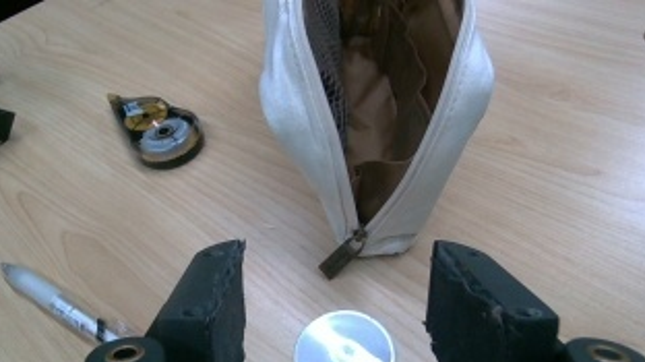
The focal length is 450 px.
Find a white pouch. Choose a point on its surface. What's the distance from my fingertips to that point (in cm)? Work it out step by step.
Where the fingertips would meet: at (336, 274), depth ≈ 11.2 cm
White pouch: at (377, 81), depth ≈ 32.2 cm
Ahead = object depth − fingertip depth = 32.2 − 11.2 = 21.0 cm
Right of the fingertips ≈ 4.6 cm
Down from the fingertips ≈ -12.6 cm
Total distance = √(ahead² + right² + down²) = √(21.0² + 4.6² + (-12.6)²) = 24.9 cm
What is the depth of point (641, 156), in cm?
26.0
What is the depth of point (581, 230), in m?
0.235
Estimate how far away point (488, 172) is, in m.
0.266
